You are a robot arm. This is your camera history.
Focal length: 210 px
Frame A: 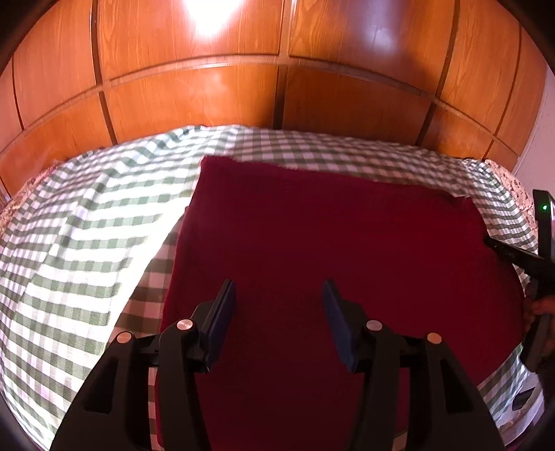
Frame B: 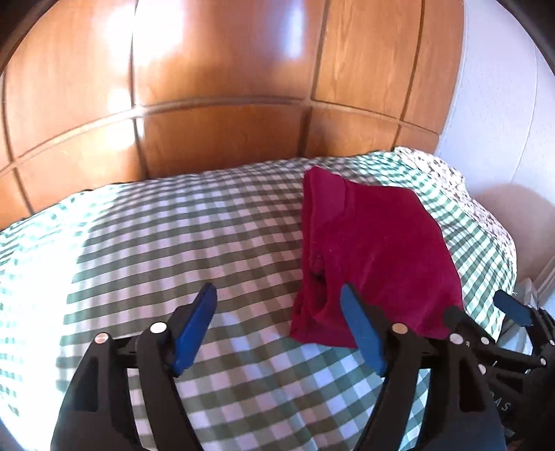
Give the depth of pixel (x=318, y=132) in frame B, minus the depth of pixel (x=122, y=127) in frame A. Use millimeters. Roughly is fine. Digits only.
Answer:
156
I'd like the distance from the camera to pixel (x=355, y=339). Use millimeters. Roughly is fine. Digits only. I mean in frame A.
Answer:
74
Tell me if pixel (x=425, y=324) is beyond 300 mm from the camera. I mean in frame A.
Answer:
no
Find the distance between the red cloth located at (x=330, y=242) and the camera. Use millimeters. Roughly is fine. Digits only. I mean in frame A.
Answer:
184
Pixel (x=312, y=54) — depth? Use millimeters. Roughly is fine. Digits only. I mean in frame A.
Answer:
309
